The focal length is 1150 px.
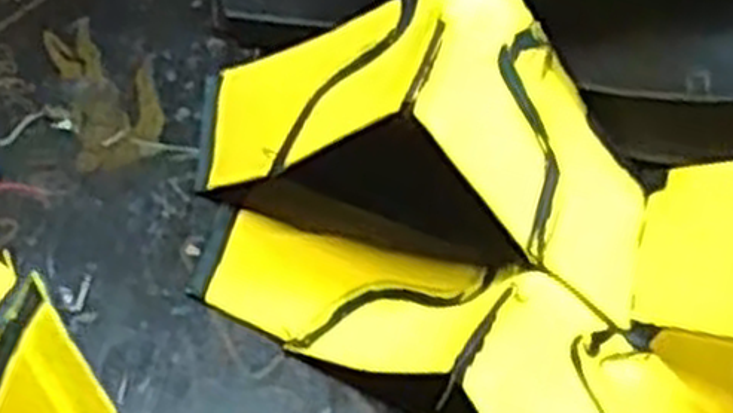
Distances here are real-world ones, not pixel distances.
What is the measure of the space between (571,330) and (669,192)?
0.082 m

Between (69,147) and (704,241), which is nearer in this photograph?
(704,241)

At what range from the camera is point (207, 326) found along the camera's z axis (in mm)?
487

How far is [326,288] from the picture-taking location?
496mm

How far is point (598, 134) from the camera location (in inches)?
19.62

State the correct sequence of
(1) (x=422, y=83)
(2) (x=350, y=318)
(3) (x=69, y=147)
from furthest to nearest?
(3) (x=69, y=147) > (2) (x=350, y=318) > (1) (x=422, y=83)

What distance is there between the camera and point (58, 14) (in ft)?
2.008

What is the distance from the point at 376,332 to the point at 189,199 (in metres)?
0.115

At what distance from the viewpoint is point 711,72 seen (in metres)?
0.469

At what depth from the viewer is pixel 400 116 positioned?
17.26 inches

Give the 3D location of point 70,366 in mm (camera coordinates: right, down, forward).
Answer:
(-66, 36, 254)

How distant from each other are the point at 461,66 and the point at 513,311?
0.095 meters

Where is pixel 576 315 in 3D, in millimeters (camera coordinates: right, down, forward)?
(79, 41, 455)

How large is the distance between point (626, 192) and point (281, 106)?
0.499 ft

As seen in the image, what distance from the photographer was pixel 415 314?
18.94 inches

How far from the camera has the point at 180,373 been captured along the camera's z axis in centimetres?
47.3

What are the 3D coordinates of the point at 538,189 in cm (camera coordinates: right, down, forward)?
(6.7, -0.7, 46.5)

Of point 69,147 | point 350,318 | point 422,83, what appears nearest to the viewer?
point 422,83

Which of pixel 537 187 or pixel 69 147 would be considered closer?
pixel 537 187

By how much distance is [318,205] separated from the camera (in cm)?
52.6

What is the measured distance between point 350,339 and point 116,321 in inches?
3.93

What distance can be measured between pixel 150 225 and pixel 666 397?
229 millimetres

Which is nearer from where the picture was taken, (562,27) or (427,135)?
(427,135)
